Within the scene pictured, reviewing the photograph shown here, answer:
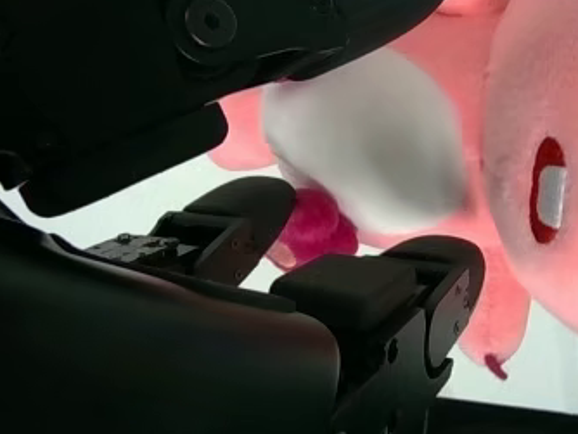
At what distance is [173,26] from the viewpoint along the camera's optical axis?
0.084 meters

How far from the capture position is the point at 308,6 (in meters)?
0.094

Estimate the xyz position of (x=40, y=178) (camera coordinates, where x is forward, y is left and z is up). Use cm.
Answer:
(8.3, 2.9, 0.5)

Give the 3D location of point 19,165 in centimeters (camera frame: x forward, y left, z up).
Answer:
(8.0, 3.0, 0.6)

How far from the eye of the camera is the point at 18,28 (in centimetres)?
7.5

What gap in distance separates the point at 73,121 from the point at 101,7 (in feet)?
0.044

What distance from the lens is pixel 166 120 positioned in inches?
3.47

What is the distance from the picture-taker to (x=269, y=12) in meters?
0.090

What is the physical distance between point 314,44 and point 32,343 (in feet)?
0.177

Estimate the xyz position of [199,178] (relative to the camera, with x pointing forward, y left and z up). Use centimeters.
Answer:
(32.8, 4.1, 1.8)

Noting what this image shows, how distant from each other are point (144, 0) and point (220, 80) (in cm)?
1.4

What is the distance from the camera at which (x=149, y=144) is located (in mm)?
89

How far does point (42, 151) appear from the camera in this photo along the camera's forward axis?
0.080m

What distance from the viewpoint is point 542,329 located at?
35.5cm

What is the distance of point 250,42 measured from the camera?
3.51 inches
